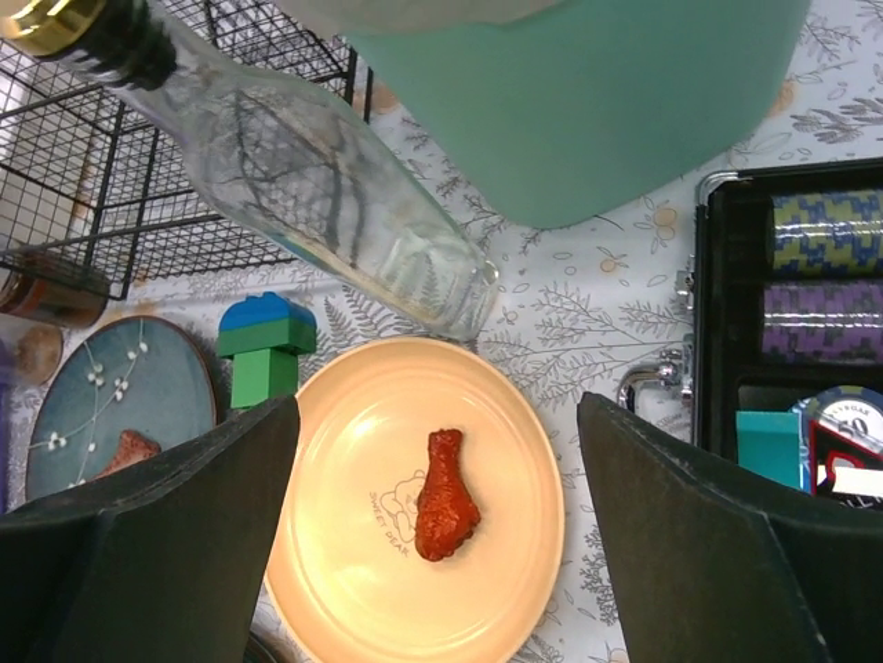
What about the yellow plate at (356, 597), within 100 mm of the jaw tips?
No

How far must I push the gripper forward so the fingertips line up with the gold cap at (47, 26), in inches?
About 2.0 in.

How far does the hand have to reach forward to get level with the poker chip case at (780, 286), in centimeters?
Looks like 9.4 cm.

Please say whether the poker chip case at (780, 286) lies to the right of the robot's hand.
Yes

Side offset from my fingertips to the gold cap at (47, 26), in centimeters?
8.8 cm to the left to line up with the gold cap at (47, 26).

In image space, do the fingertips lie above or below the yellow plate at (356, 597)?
In the camera image, the fingertips are above the yellow plate at (356, 597).

